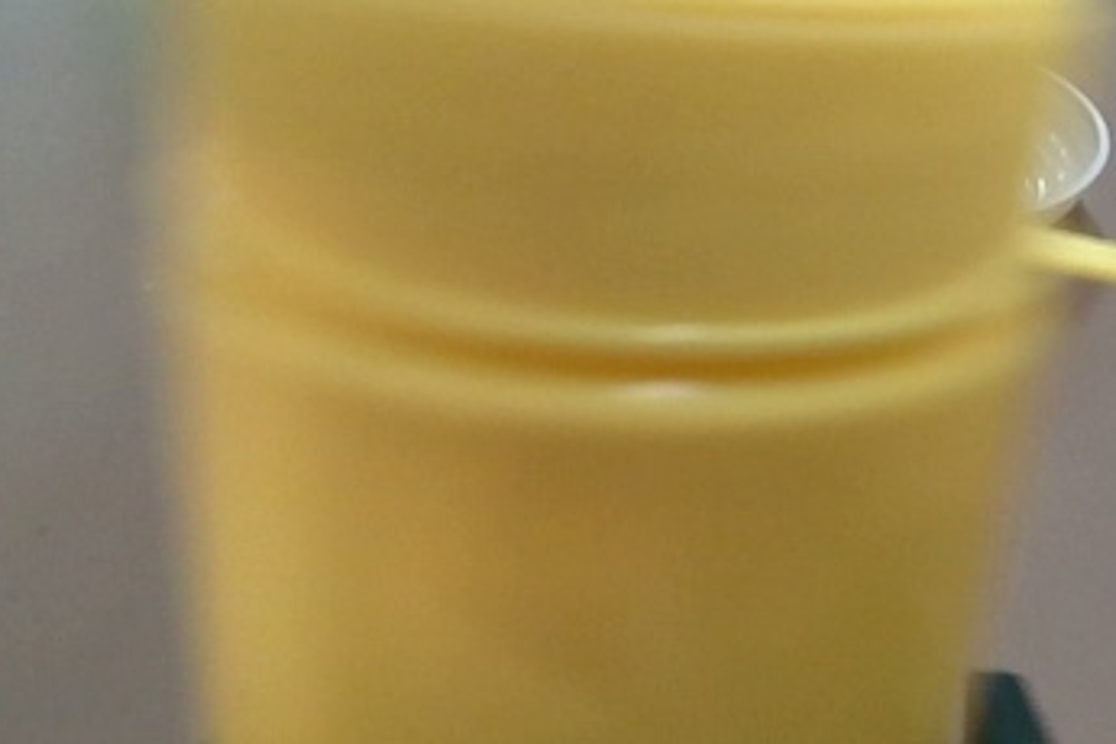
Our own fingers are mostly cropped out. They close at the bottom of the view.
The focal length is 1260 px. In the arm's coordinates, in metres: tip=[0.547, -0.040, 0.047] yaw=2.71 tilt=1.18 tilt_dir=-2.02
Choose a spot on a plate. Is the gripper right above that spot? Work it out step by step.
Plate: at (1059, 195)
Spot straight below the gripper: (656, 713)
Gap right in the image ≈ 0.118 m
Gap up in the image ≈ 0.241 m
Image right, in the arm's axes = (cos(yaw), sin(yaw)) = (cos(2.71), sin(2.71)) = (-0.908, 0.418)
Image up, in the arm's axes = (-sin(yaw), cos(yaw)) = (-0.418, -0.908)
Move = gap right × image right + gap up × image up = 0.118 × (-0.908, 0.418) + 0.241 × (-0.418, -0.908) = (-0.208, -0.170) m
Target = tip + move = (0.547, -0.040) + (-0.208, -0.170) = (0.339, -0.210) m
Distance to move = √((-0.208)² + (-0.170)²) = 0.269 m
Lined up (within 0.02 m)? 0.269 ≥ 0.02, so no
